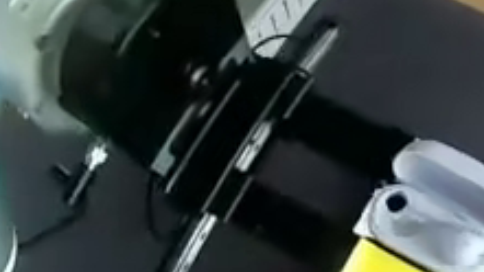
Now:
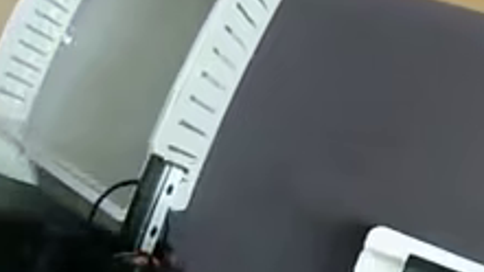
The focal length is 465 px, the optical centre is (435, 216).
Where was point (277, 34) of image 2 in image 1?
[320, 10]
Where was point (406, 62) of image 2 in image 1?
[433, 44]
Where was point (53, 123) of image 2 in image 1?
hidden
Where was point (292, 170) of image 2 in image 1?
hidden
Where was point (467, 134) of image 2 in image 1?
[475, 105]
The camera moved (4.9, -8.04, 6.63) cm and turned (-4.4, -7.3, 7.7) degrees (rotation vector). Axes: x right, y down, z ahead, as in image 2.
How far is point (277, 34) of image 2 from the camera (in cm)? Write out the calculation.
Match in image 1: (320, 10)
Lens distortion: too large to triangulate
Depth by eye ~ 35.8 cm
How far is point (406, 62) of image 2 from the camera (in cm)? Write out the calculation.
Match in image 1: (433, 44)
Lens distortion: too large to triangulate
Depth by eye ~ 34.2 cm
